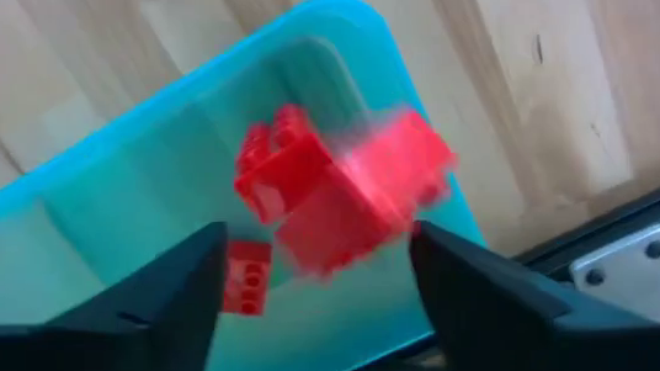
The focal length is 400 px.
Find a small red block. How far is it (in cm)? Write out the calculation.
Location: (248, 277)
Edge pixels: (244, 316), (250, 242)
Apparent size = sqrt((250 - 244)^2 + (316 - 242)^2) = 74 px
True size: about 3.9 cm
Depth = focal length * true size / apparent size = 400 * 3.9 / 74 = 21.1 cm
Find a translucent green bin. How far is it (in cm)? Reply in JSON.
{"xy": [133, 233], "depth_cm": 21.0}
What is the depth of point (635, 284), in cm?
20.0
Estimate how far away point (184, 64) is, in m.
0.186
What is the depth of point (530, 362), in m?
0.062
